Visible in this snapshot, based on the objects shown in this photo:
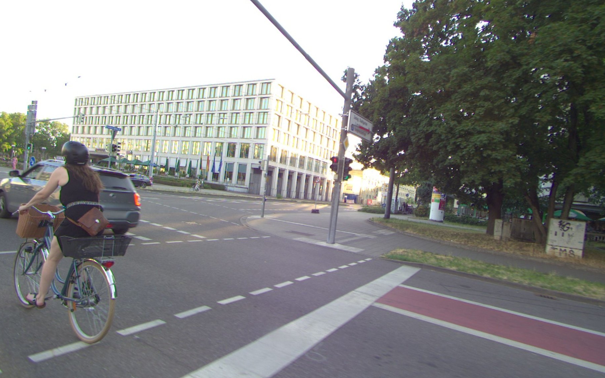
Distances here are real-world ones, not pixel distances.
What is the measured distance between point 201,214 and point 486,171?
12.8 metres

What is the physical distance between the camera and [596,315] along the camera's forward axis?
666cm

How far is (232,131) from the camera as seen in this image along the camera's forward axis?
2852 inches

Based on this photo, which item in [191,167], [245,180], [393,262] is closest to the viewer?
[393,262]

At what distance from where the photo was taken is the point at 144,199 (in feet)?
24.5

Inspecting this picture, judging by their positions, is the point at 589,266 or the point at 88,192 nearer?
the point at 88,192

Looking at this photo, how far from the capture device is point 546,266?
40.2ft

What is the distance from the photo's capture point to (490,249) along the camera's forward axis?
47.4 feet

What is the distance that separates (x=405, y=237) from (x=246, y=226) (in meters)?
7.92

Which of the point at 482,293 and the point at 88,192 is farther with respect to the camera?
the point at 482,293

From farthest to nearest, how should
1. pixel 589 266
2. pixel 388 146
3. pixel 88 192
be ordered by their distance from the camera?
pixel 388 146, pixel 589 266, pixel 88 192

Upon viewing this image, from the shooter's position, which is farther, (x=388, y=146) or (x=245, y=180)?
(x=245, y=180)

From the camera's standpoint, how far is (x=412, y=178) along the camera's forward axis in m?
44.9

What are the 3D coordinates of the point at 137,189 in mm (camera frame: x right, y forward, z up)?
(-3709, 7378, -4)

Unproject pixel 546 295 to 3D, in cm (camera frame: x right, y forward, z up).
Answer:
(610, 812, -256)

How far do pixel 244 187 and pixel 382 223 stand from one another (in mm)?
49609

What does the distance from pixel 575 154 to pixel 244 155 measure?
6081cm

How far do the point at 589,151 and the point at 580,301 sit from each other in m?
7.36

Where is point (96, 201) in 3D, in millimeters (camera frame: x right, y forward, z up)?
(-1895, 3012, -110)

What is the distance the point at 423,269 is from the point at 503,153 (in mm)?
5442

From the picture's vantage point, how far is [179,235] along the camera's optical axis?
977 cm

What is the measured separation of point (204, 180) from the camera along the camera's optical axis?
66.4 m

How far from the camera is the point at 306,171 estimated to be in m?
80.1
